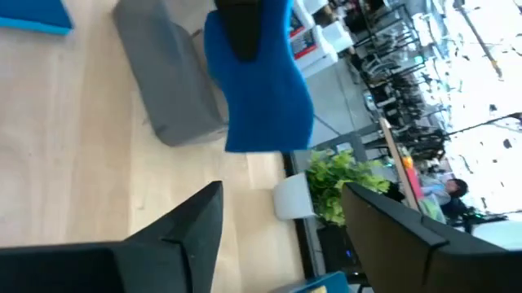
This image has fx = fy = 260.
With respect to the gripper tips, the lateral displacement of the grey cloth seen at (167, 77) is 11 cm left.
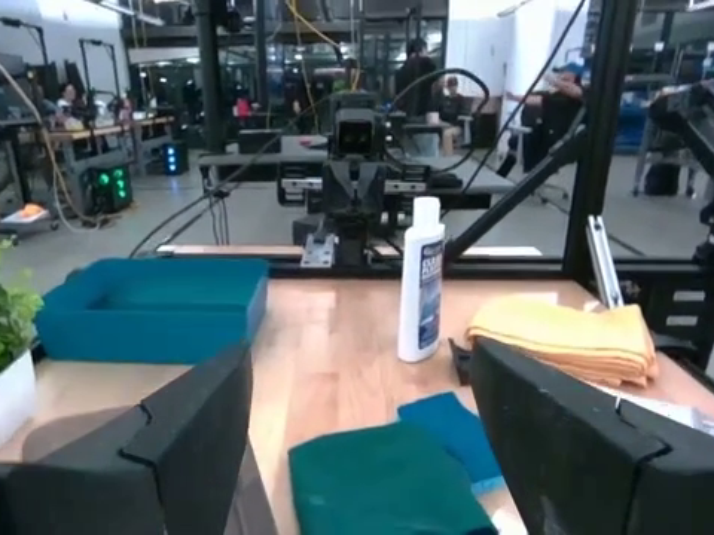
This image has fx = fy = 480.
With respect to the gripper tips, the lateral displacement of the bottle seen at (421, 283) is 10 cm right.
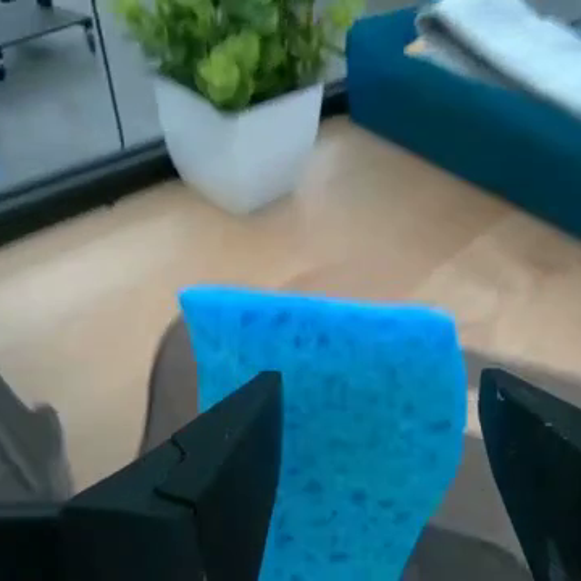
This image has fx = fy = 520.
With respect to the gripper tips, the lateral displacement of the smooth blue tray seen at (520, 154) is 11 cm right.
